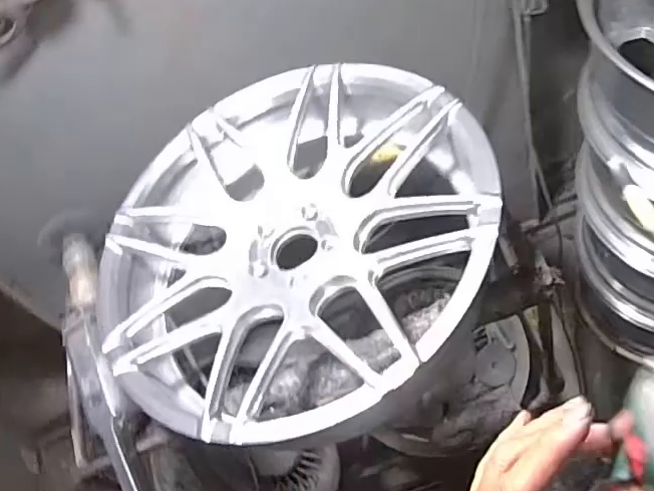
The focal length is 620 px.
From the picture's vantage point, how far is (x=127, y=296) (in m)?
0.840

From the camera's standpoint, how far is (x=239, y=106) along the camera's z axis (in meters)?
0.908

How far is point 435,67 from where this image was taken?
1.098 metres

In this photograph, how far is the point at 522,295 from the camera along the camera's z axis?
2.455ft

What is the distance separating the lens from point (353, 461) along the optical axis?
1.305m

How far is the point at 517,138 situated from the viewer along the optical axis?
126.1 centimetres

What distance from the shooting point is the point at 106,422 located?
798 millimetres

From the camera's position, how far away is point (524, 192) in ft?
4.574

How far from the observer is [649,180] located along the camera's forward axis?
88.8 cm
